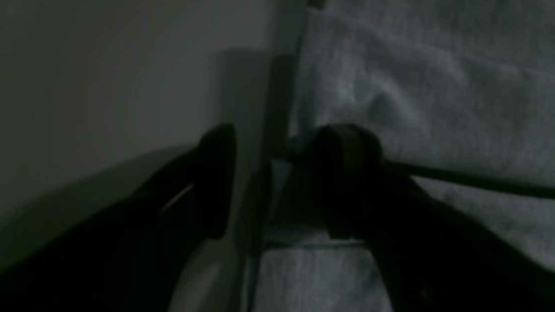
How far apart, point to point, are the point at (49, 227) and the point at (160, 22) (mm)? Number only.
100
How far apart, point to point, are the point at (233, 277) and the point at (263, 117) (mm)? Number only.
75
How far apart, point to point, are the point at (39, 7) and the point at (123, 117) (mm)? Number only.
58
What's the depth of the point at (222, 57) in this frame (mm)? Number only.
124
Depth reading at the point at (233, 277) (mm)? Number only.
125
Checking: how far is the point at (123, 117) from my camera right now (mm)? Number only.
119
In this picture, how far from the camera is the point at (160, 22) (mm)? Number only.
121
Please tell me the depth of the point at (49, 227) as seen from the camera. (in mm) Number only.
116
